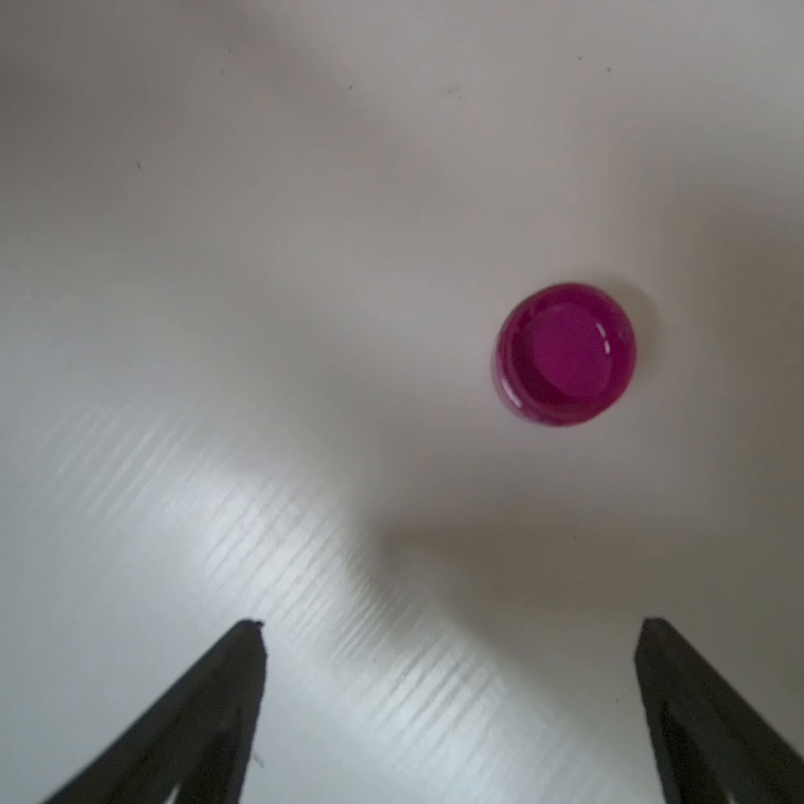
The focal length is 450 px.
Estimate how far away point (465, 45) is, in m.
0.139
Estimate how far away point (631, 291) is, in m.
0.136
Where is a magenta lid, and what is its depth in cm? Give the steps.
Location: (565, 344)
Edge pixels: (495, 354), (636, 354)
Size in pixels = 636 - 495 = 141 px
Physical size ~ 3.8 cm
Distance = focal length * physical size / size in pixels = 450 * 3.8 / 141 = 12.1 cm
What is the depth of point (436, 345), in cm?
13.4
